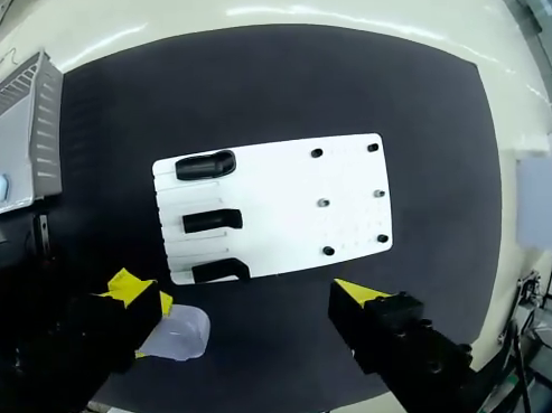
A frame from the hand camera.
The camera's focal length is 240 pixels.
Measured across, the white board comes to 6.1 in.
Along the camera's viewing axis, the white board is 10.8 in out.
